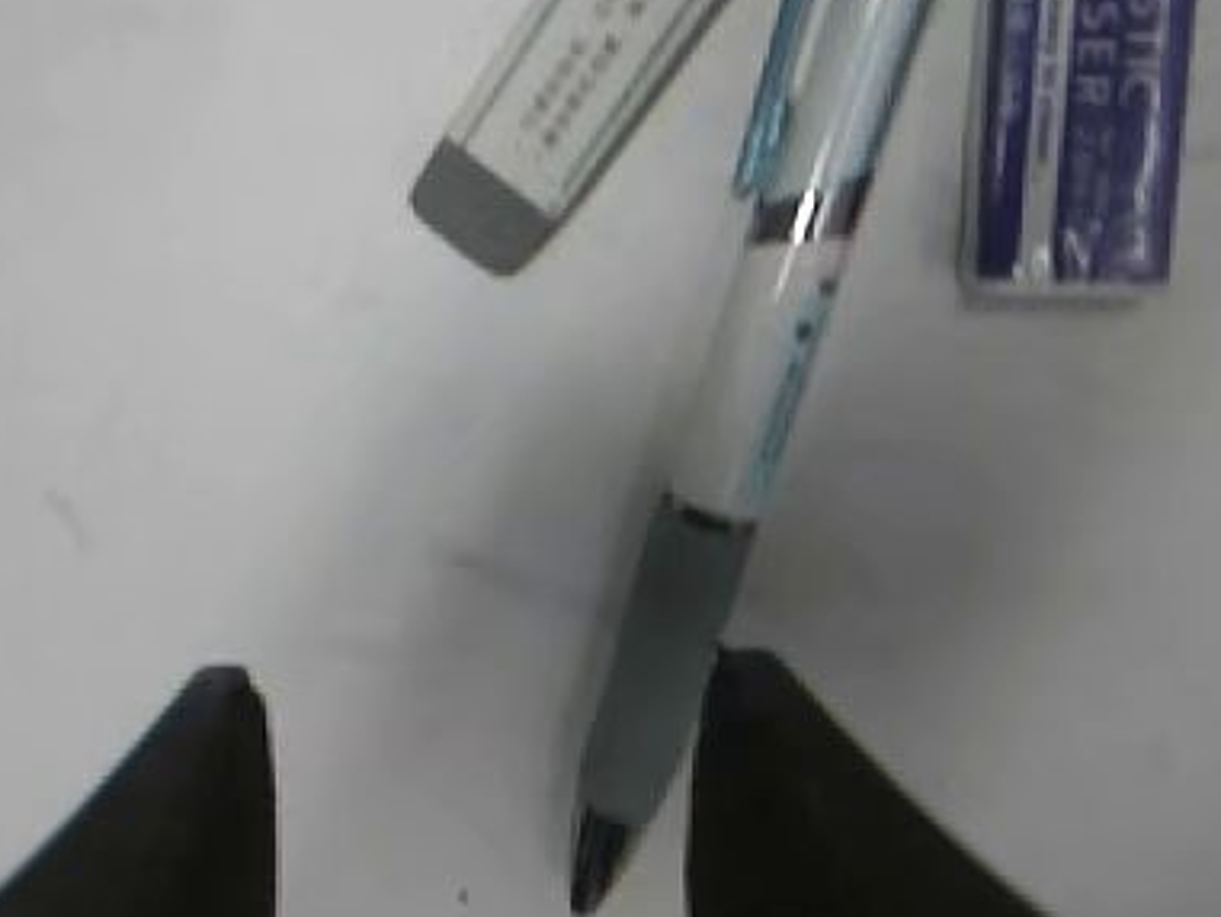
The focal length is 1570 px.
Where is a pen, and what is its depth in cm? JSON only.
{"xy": [799, 325], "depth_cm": 17.6}
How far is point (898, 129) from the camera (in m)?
0.175
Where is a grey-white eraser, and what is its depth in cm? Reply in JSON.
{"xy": [620, 17], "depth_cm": 16.4}
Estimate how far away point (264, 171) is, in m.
0.182
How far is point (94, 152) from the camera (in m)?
0.183
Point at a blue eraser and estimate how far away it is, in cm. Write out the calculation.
Position in the image: (1094, 52)
Edge pixels: (986, 32), (1190, 54)
Span in pixels = sqrt((1190 - 986)^2 + (54 - 32)^2) = 205 px
Physical span: about 2.0 cm
Distance = focal length * physical span / span in pixels = 1570 * 2.0 / 205 = 15.3 cm
